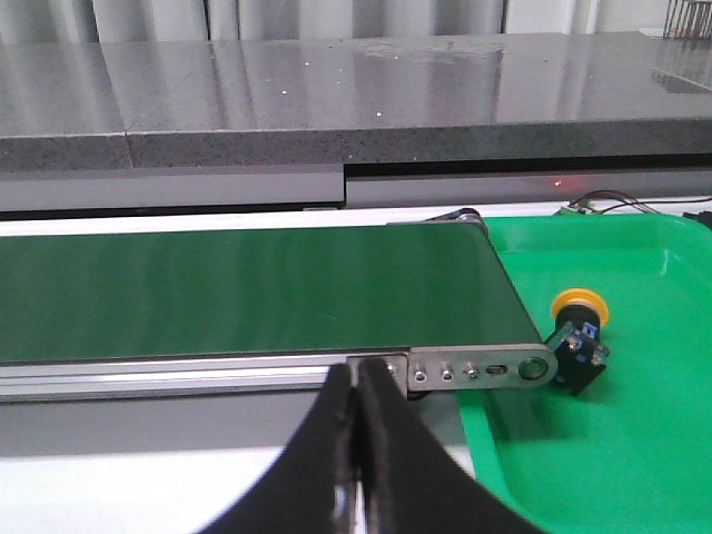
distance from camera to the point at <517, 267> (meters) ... 0.50
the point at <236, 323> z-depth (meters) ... 0.32
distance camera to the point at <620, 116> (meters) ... 0.58
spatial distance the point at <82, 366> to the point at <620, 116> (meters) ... 0.56
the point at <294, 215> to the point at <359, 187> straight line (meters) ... 0.08
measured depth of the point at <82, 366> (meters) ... 0.30
